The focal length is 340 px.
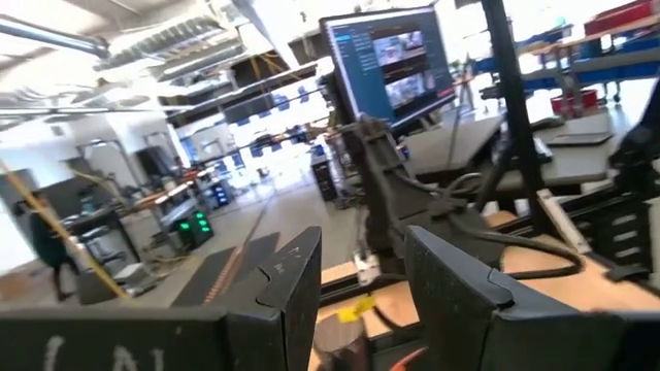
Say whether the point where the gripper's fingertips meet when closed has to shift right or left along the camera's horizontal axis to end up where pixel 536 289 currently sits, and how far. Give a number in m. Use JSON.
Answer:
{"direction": "right", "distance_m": 0.370}

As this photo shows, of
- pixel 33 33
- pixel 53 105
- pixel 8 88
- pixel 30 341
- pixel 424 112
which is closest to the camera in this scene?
pixel 30 341

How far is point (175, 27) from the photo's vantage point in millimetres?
4332

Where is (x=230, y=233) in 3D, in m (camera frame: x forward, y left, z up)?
(4.891, 1.497, -0.656)

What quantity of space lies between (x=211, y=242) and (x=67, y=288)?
2029 millimetres

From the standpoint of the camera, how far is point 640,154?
726 millimetres

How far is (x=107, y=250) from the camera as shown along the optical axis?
4540mm

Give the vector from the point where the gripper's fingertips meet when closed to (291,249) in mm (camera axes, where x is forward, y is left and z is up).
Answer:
(-23, 21, 3)

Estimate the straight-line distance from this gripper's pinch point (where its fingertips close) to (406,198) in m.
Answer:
0.342

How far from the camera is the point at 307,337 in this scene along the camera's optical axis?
0.280 ft

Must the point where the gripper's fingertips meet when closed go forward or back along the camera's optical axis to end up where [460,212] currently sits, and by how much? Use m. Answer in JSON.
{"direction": "forward", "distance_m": 0.226}

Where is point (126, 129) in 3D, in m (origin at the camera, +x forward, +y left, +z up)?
(5.607, 3.495, 1.008)

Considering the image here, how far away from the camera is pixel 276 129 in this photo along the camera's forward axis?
6116mm

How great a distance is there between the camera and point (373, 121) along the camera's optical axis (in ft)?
1.798

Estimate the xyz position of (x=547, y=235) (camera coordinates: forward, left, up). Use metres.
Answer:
(0.759, -0.493, -0.107)

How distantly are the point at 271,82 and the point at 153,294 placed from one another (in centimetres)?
402.3

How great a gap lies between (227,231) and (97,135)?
9.179ft

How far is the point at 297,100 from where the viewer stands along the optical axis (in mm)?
6065

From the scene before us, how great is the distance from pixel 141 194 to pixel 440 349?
216.66 inches

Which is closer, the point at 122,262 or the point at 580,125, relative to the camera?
the point at 580,125

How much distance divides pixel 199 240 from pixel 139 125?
246.0 centimetres

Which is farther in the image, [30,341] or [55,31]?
[55,31]

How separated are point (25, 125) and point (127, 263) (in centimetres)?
278.6

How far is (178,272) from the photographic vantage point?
13.256 feet

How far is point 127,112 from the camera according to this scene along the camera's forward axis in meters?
5.644

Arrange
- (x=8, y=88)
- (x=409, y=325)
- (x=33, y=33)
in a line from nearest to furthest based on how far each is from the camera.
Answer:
(x=409, y=325) < (x=33, y=33) < (x=8, y=88)
